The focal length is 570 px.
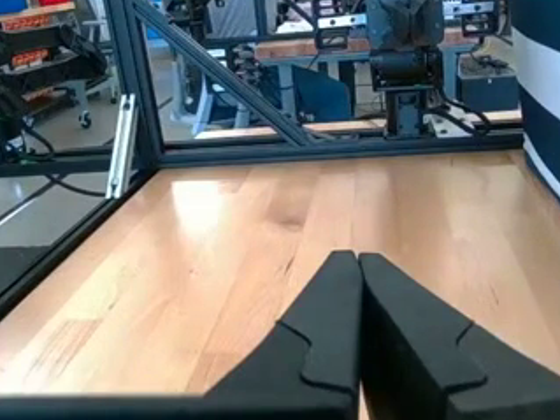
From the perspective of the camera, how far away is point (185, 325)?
44.4 cm

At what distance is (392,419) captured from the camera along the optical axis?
0.080 metres

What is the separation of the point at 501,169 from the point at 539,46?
0.554ft

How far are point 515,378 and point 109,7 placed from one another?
2.599 ft

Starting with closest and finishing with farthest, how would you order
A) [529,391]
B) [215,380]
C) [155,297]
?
[529,391] < [215,380] < [155,297]

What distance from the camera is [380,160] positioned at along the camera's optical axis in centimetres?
74.8

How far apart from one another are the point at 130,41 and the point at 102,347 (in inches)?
18.77

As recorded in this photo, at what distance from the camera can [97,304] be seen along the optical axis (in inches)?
19.47

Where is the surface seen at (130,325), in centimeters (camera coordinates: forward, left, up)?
(45.4, 11.6, -9.0)

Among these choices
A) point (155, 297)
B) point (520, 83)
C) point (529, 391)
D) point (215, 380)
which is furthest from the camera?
point (520, 83)

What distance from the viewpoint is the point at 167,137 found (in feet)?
2.927

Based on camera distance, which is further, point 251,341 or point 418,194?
point 418,194

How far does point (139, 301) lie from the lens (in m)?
0.491

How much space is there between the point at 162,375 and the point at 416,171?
0.427m

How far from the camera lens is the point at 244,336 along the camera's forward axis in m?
0.420

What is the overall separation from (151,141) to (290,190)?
0.815ft

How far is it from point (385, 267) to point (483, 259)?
0.413 meters

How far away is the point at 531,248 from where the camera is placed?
1.597 ft

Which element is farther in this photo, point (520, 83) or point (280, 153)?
point (280, 153)

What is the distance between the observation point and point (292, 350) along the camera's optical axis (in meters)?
0.069

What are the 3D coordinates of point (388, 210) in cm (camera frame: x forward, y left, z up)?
(60.3, -11.6, 0.0)

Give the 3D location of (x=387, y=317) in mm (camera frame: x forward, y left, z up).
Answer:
(80, -15, -15)

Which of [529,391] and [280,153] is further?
[280,153]
